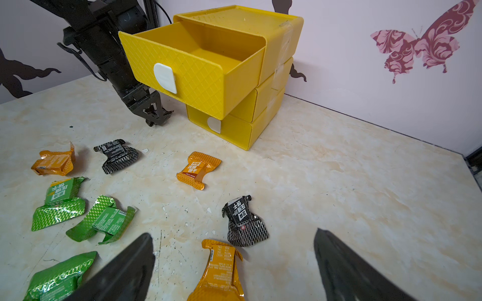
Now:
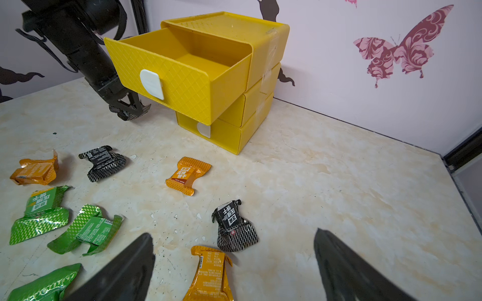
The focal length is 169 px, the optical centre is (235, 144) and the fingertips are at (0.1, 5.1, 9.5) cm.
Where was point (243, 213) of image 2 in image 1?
[253, 209]
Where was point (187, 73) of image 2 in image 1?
[200, 67]
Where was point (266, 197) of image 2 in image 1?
[277, 194]
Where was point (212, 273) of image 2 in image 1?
[222, 267]
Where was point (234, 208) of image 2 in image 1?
[244, 203]
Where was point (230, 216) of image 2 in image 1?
[240, 211]
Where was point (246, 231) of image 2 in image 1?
[256, 226]
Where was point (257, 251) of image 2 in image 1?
[267, 247]
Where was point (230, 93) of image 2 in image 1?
[243, 87]
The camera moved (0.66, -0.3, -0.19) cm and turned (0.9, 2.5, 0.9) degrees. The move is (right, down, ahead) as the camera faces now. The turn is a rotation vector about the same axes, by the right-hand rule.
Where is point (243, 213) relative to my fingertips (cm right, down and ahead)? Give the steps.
Same point in image 1: (253, 209)
Lens distortion: small
With the camera's turn undone = (253, 209) rotated by (-0.9, -2.5, -0.9) degrees = (247, 212)
Shift in x = 247 - 243 = 4 px, too small to triangulate
Depth by eye ≈ 30.8 cm
Right of the camera ≈ 1.5 cm
Down from the camera ≈ 11.8 cm
Offset = (right, down, depth) - fingertips = (1.5, 11.8, 30.8) - (0.1, 5.1, 9.5) = (1.4, 6.7, 21.3) cm
Between the fingers? no
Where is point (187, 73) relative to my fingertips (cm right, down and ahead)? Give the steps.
Same point in image 1: (200, 67)
Lens distortion: small
With the camera's turn undone = (200, 67) rotated by (-0.9, -2.5, -0.9) degrees = (191, 70)
Shift in x = 191 - 187 = 4 px, too small to triangulate
Depth by eye ≈ 19.6 cm
Right of the camera ≈ -5.6 cm
Down from the camera ≈ -7.7 cm
Offset = (right, down, depth) - fingertips = (-5.6, -7.7, 19.6) - (0.1, 5.1, 9.5) = (-5.7, -12.8, 10.1) cm
Between the fingers? no
